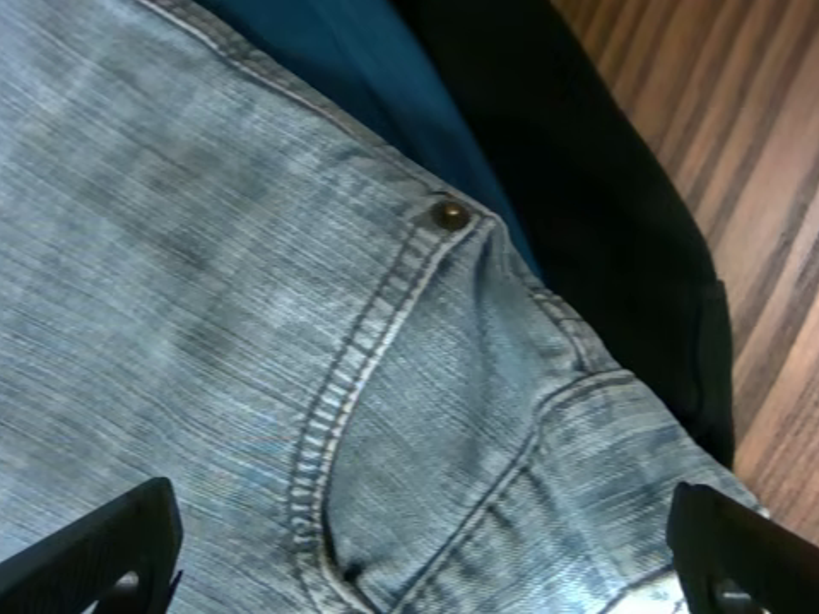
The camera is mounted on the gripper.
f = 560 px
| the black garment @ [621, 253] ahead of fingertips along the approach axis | 71 mm |
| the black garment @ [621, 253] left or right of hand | right |
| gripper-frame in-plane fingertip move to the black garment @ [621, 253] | 50 mm to the right and 21 mm up |
